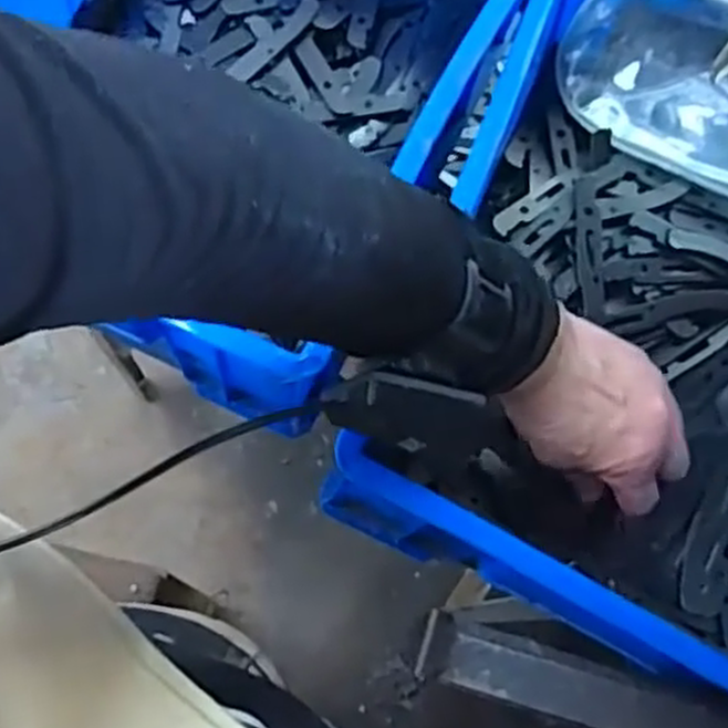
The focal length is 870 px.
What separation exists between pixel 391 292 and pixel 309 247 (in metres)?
0.058

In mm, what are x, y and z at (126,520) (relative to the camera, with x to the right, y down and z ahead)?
(-324, 216, 1172)

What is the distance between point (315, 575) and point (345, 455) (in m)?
0.869

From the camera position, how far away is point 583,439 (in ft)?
1.452

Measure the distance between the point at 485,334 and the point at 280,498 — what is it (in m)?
0.862

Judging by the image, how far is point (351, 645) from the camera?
118.3 cm

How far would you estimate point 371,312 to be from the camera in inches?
13.17

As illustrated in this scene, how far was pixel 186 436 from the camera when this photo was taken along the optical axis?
1194 mm

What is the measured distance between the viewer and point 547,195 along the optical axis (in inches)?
22.72

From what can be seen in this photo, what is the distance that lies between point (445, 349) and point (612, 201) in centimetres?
25.4

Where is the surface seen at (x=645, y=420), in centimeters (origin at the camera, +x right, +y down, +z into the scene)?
(14.2, 3.0, 44.6)

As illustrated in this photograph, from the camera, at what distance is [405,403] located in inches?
14.03

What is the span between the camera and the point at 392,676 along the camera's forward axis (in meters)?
1.138

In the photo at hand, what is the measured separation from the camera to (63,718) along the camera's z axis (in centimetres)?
32.6

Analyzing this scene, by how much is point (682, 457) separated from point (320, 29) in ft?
1.248

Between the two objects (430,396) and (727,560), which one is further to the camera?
(727,560)

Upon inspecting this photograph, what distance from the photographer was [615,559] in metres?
0.524

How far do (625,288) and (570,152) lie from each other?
0.109 meters

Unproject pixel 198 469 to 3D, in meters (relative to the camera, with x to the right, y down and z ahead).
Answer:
(-0.229, 0.148, 1.193)
